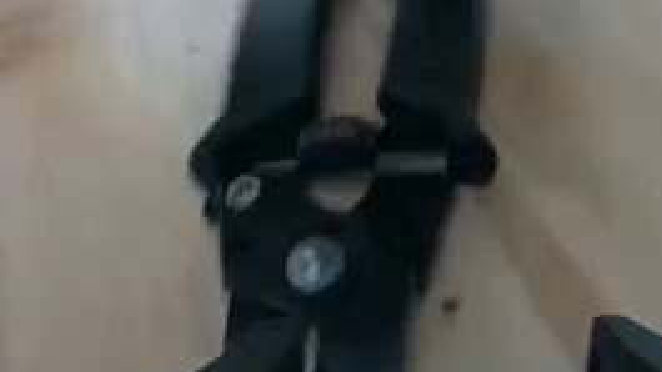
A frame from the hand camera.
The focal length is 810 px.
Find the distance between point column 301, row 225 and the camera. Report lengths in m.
0.133

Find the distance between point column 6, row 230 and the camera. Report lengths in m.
0.158

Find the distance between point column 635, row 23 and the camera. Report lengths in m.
0.156

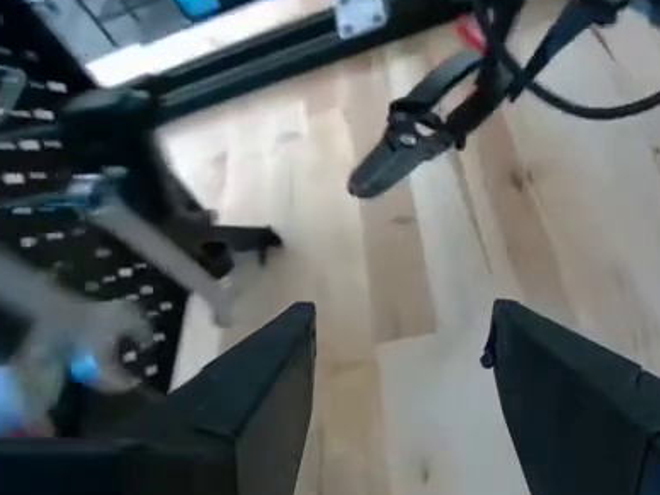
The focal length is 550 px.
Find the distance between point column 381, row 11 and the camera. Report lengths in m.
0.551

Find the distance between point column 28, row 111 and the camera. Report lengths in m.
0.322

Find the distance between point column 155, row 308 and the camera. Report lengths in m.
0.420

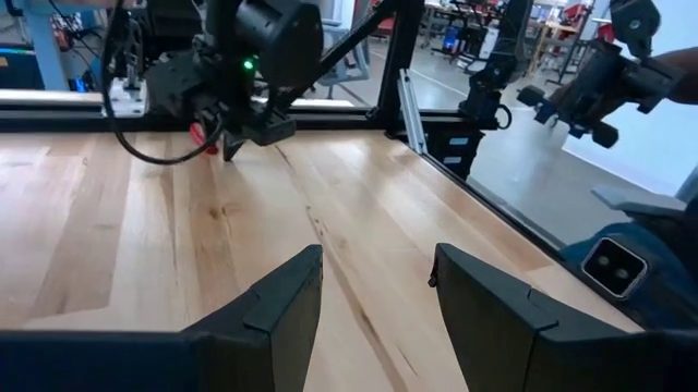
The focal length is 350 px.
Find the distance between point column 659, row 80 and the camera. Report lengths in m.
0.418

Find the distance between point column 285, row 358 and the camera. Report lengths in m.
0.064

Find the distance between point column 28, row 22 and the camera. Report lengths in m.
1.543

